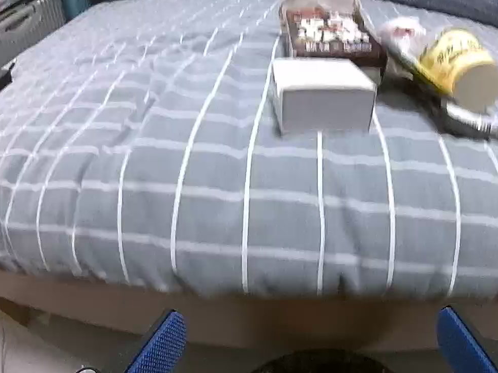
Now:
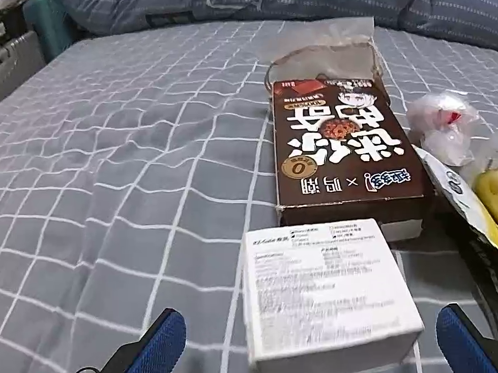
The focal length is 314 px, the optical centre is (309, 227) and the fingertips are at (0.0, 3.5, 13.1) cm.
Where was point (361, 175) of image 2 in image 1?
[342, 46]
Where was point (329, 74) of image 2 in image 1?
[323, 7]
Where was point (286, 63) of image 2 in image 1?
[294, 0]
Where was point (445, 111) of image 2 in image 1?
[401, 28]
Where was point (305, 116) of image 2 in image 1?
[307, 23]
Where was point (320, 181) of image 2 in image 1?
[317, 46]
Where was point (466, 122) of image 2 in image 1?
[416, 35]
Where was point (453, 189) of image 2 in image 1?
[403, 59]
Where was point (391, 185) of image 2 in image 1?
[360, 51]
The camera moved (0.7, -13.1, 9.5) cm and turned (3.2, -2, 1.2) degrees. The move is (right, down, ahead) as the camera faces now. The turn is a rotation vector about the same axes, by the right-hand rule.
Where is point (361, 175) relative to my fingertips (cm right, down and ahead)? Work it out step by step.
Same point in image 1: (342, 46)
Lens distortion: too large to triangulate
Estimated depth: about 17.7 cm
Right of the camera = (x - centre x) * depth / focal length = (361 - 309) * 17.7 / 314 = 2.9 cm
Down from the camera = (y - centre y) * depth / focal length = (175 - 227) * 17.7 / 314 = -2.9 cm
Offset = (right, down, depth) - fingertips = (2.9, -2.9, 17.7) - (0.0, 3.5, 13.1) = (2.9, -6.4, 4.6) cm
Is that point where the fingertips would close? no
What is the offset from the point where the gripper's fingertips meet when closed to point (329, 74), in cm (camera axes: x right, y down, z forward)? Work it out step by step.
Same point in image 1: (323, 7)
Lens distortion: too large to triangulate
Estimated depth: about 25.4 cm
Right of the camera: about 1.8 cm
Down from the camera: about -13.6 cm
Offset = (right, down, depth) - fingertips = (1.8, -13.6, 25.4) - (0.0, 3.5, 13.1) = (1.8, -17.1, 12.3) cm
Is that point where the fingertips would close? no
